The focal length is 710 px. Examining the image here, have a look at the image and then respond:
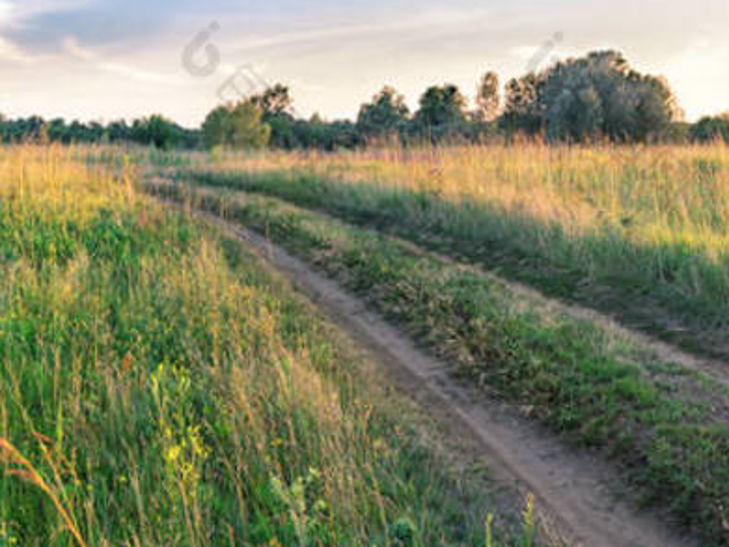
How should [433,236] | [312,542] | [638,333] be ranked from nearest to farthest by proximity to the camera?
[312,542]
[638,333]
[433,236]

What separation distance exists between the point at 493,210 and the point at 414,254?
2174 millimetres

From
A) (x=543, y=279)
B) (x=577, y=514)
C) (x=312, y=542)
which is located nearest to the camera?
(x=312, y=542)

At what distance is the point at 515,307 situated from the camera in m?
7.33

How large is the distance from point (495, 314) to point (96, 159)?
14.9m

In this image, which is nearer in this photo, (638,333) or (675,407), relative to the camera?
(675,407)

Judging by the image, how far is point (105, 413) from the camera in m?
4.45

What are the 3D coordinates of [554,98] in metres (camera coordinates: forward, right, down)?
(32.41, 8.93, -8.23)

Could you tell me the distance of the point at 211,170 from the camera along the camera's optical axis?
91.4 feet

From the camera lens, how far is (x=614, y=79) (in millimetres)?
31392

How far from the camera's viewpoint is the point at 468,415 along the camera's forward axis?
520 cm

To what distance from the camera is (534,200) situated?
1148cm

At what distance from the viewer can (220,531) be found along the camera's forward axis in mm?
3366

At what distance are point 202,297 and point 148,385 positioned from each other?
2227 millimetres

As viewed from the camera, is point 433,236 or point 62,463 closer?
point 62,463

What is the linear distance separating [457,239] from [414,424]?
7.21 metres

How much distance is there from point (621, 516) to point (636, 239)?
572cm

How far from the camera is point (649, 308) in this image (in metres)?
7.48

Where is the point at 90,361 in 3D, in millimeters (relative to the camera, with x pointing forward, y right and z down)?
(5489, -2033, 655)

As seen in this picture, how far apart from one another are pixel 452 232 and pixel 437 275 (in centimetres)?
362

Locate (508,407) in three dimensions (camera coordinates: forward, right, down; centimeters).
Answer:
(532, 110, 103)

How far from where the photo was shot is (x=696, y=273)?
7.54 meters

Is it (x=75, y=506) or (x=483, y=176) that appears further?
(x=483, y=176)
